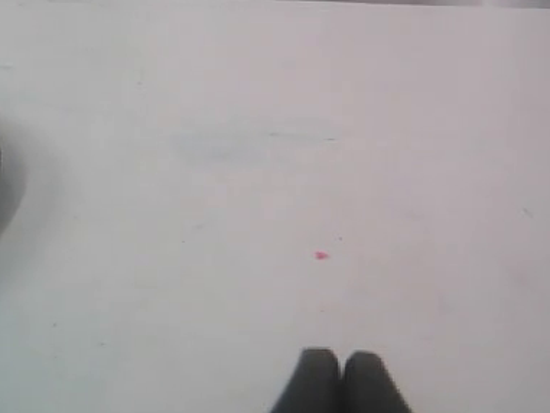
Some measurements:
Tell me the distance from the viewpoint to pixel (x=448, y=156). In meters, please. I'd estimate 0.479 meters.
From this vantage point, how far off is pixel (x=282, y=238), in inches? The camera is 16.3 inches from pixel (x=282, y=238).
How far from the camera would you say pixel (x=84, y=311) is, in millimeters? Roughly 373 millimeters from the viewpoint.
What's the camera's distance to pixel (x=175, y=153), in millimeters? The depth is 490 millimeters.
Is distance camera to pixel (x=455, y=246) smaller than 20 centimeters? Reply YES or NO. NO
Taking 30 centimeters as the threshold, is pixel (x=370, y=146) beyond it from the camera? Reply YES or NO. YES
